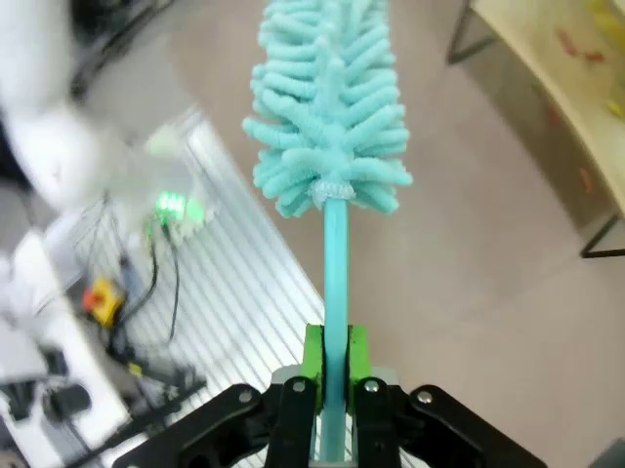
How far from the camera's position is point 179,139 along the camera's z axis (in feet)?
2.420

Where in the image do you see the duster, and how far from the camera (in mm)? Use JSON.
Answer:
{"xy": [327, 117], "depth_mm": 129}

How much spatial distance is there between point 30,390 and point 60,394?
0.682 feet

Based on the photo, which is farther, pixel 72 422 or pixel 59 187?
pixel 72 422

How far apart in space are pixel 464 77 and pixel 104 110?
1935 mm

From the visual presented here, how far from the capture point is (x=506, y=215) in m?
0.489

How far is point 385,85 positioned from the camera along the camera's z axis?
134 mm

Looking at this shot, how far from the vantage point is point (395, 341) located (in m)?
0.508

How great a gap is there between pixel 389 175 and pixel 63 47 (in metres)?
0.431

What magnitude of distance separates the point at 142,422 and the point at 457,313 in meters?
0.650

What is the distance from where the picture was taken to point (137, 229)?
2.187 feet

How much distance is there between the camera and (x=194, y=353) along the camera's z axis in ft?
2.328

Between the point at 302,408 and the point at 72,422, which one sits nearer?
the point at 302,408

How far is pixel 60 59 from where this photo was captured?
309 millimetres

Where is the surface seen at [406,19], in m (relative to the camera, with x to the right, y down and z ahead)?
(0.170, -0.396, 0.527)

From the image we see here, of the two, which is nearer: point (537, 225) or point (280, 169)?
point (280, 169)

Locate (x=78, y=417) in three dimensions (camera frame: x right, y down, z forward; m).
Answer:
(-0.558, 0.423, 0.638)

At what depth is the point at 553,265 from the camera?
0.471 metres
